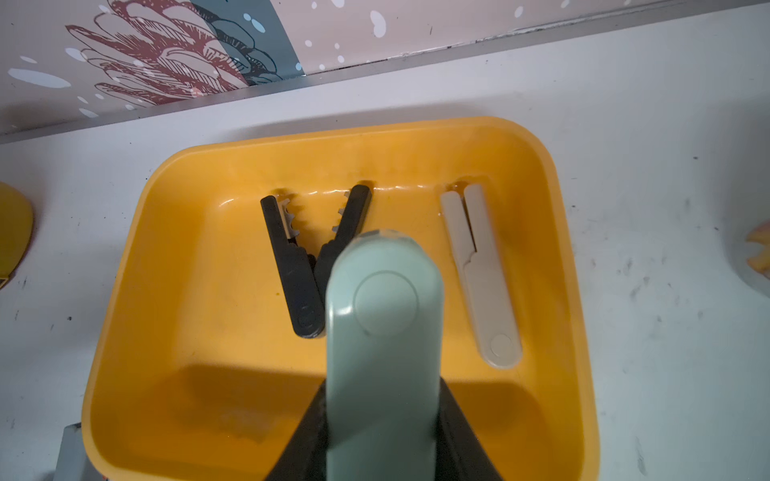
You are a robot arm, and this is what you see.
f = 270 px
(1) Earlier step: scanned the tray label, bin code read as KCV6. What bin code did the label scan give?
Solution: KCV6
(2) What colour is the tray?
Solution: The tray is yellow-orange.
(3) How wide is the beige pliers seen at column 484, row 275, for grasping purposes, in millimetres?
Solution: Approx. 34 millimetres.
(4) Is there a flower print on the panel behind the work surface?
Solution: Yes, there's a flower print on the panel.
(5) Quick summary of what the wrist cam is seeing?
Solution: A gripper holds a pale green clip-like object above a tray on a white surface, with two more clip-like objects, one black and one off-white, lying in the tray.
